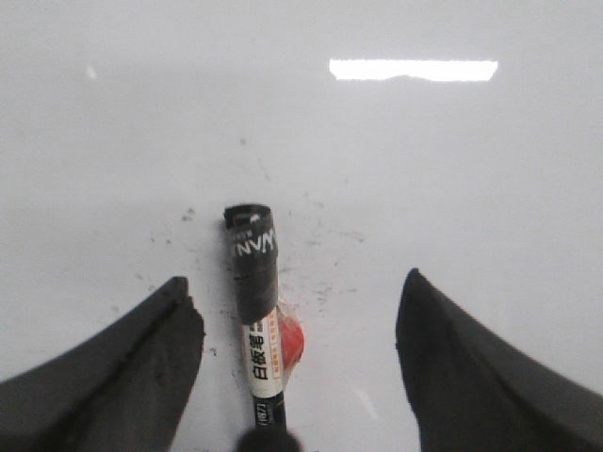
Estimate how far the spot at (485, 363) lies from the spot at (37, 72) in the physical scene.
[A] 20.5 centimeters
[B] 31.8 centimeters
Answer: A
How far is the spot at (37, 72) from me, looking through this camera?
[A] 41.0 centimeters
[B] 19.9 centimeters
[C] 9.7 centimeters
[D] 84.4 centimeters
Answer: B
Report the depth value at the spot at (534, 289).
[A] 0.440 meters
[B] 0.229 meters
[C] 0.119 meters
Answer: B
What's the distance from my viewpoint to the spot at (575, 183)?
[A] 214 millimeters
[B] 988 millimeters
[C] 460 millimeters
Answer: A
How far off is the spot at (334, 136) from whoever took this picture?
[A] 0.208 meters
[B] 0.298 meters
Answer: A
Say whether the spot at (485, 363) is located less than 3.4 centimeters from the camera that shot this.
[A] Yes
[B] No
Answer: B
